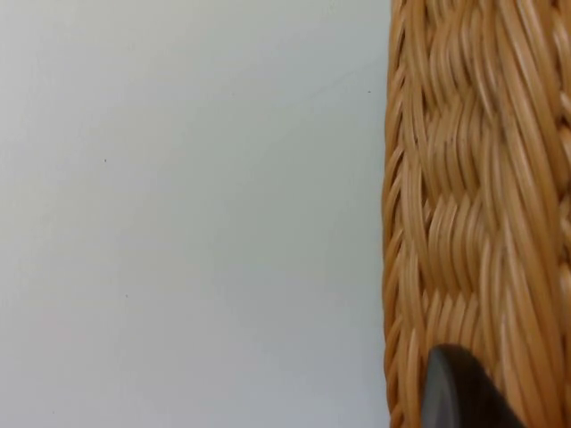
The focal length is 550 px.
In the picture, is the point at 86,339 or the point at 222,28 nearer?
the point at 86,339

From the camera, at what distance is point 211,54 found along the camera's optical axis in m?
0.298

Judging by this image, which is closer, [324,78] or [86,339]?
[86,339]

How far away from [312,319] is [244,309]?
40 mm

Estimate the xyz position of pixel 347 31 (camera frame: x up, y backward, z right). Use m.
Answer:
(0.116, -0.332, 0.035)

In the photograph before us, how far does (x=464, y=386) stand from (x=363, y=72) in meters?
0.267

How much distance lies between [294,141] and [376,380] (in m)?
0.144

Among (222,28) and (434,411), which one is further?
(222,28)

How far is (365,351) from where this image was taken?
0.312 m

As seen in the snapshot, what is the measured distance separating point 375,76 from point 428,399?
10.01 inches

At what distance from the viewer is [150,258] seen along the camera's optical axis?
0.273m

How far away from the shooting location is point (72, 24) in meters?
0.273

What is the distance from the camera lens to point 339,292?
1.017 feet

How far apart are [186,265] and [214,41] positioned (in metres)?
0.123

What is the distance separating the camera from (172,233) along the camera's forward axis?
279mm

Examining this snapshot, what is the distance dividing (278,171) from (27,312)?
5.64 inches

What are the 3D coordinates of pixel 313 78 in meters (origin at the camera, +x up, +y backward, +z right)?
(0.085, -0.320, 0.015)

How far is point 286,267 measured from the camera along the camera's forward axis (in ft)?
0.984

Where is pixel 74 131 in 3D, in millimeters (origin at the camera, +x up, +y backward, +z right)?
(45, -267, -104)

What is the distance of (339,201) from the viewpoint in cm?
31.6

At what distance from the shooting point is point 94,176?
268 mm

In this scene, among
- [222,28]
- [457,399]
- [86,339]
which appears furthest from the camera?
[222,28]

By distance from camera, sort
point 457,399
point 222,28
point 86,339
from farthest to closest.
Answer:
point 222,28 > point 86,339 > point 457,399
